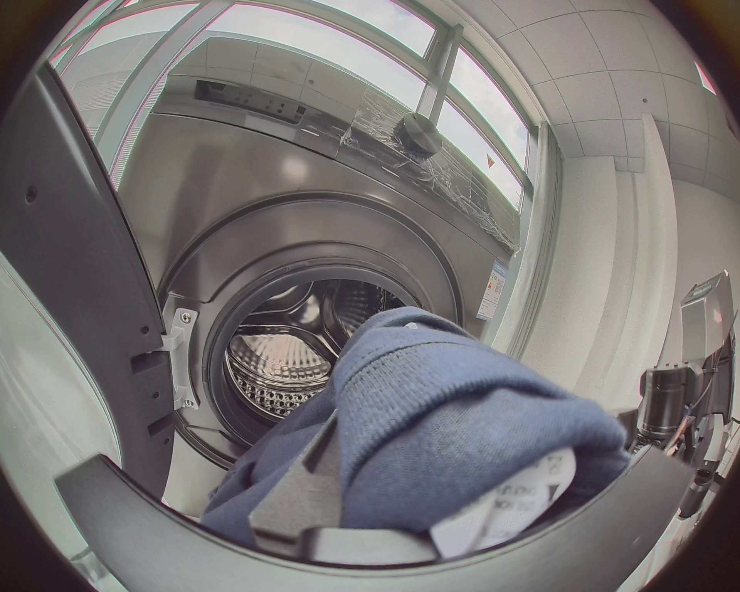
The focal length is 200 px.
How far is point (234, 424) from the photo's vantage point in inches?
8.03

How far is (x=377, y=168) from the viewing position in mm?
194

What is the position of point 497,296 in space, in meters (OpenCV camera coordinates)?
(0.252, 0.002, 0.354)

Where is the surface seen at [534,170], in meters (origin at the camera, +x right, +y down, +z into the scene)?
(1.710, -1.306, 1.493)

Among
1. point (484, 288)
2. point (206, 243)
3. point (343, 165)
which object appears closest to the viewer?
point (206, 243)

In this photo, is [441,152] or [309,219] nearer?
[309,219]

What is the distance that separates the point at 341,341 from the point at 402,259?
0.379 metres

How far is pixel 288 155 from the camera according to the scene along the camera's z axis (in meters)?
0.158

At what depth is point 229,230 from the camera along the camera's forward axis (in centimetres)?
16.0

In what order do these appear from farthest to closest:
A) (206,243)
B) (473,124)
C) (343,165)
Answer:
(473,124) > (343,165) > (206,243)

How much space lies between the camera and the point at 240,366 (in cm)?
43.8

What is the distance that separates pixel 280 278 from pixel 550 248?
244.4 centimetres

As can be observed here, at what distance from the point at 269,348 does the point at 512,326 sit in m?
1.843

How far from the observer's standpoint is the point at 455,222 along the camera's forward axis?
0.851ft

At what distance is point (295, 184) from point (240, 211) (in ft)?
0.192

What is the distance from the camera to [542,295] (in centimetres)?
171.6

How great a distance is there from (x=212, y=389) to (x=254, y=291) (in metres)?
0.134

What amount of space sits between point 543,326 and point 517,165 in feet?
5.379

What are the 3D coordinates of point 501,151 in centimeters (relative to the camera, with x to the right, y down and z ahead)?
(111.7, -123.0, 128.0)

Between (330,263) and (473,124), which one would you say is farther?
(473,124)

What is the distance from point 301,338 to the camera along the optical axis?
50.9 cm

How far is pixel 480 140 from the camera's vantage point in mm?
1208

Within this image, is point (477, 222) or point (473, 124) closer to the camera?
point (477, 222)
